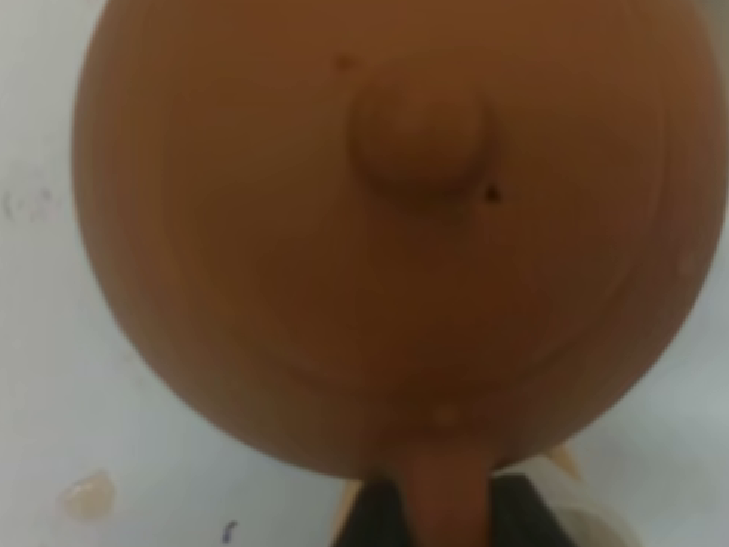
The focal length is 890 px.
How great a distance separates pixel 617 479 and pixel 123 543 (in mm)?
140

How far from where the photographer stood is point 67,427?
214mm

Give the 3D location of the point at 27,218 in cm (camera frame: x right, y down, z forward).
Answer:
(-7.6, -1.2, 20.8)

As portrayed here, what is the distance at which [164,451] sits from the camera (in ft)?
0.727

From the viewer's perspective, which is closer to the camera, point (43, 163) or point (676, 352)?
point (43, 163)

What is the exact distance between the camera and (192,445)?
0.224 m

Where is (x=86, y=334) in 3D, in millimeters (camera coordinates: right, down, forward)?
(-65, 15, 214)

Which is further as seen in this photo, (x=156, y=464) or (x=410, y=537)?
(x=156, y=464)

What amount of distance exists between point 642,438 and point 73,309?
0.540ft

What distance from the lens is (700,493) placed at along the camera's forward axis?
27.2 centimetres

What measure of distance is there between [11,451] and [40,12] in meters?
0.100

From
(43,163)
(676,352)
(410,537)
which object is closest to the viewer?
(410,537)

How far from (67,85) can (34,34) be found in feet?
0.041

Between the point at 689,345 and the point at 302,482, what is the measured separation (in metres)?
0.123

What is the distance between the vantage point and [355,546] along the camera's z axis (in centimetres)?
9.7

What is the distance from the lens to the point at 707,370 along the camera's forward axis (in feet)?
0.881

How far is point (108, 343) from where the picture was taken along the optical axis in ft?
0.708

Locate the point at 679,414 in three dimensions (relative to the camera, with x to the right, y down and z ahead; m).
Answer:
(0.096, 0.043, 0.267)

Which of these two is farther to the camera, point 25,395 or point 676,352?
point 676,352

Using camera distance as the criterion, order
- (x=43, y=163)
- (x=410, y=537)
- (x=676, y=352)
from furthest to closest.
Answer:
(x=676, y=352) → (x=43, y=163) → (x=410, y=537)

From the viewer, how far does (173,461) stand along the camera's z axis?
0.223 meters

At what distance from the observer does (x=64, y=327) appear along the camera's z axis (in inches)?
8.37

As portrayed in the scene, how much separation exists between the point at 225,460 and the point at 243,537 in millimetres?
21
